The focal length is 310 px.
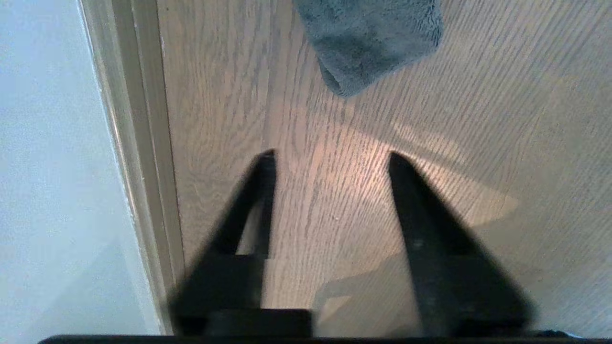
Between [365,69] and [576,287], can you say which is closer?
[365,69]

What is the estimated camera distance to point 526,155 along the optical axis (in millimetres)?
318

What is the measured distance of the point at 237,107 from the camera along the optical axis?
360mm

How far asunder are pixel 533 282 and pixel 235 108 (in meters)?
0.451

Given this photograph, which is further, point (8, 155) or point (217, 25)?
point (217, 25)

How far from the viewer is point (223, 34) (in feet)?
1.022

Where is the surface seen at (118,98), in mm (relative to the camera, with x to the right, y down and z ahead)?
(-186, -76, 304)

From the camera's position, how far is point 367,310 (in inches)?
20.88

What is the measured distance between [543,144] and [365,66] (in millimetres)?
197

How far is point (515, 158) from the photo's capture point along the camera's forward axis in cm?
32.2

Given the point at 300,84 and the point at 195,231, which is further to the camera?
the point at 195,231

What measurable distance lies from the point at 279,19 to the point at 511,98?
23.0 cm

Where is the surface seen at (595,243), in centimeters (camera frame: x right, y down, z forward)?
(33.6, 7.8, 36.1)

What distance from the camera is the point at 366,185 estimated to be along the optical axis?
1.262ft

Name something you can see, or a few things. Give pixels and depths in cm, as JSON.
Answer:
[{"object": "cloth", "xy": [368, 43], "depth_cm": 27.1}]

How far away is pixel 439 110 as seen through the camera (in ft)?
1.016

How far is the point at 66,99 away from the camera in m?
0.255

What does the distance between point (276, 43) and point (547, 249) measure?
400 millimetres
